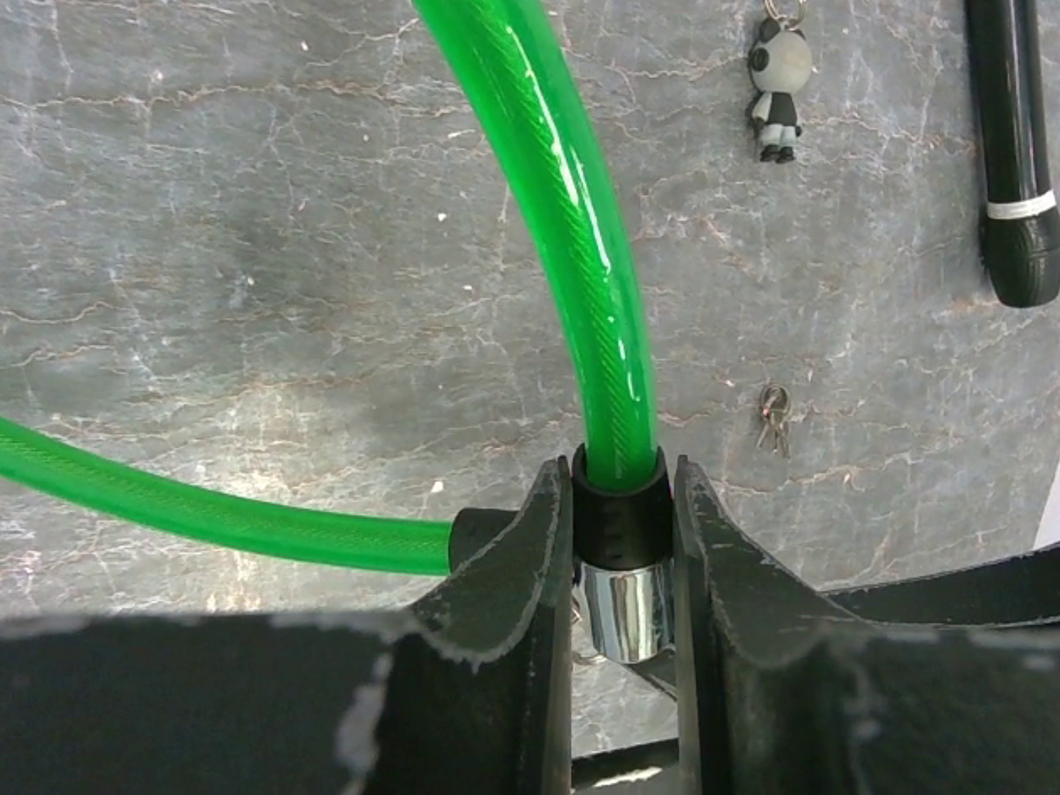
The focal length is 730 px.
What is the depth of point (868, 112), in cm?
37.1
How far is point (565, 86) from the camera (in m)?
0.10
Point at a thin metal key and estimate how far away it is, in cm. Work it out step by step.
Position in the image: (774, 403)
Edge pixels: (773, 384), (773, 450)
Apparent size = 450 - 384 = 66 px
Physical size ≈ 3.5 cm
Distance = focal length · physical size / apparent size = 730 · 3.5 / 66 = 38.7 cm
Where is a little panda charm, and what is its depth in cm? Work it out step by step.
Position in the image: (779, 58)
Edge pixels: (752, 74), (809, 74)
Apparent size = 809 - 752 = 57 px
Physical size ≈ 2.5 cm
Distance = focal length · physical size / apparent size = 730 · 2.5 / 57 = 32.0 cm
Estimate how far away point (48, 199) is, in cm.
18.3
